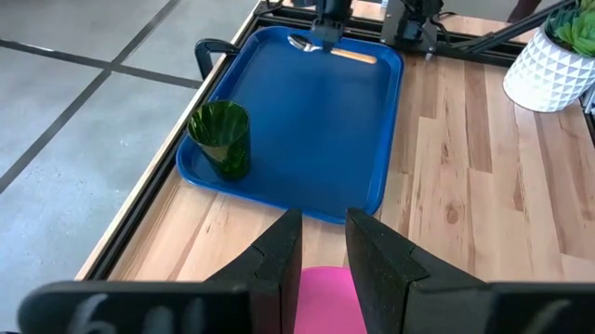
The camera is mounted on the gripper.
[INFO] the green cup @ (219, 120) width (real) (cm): 8
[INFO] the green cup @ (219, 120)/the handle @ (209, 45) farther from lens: handle
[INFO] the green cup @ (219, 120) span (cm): 12
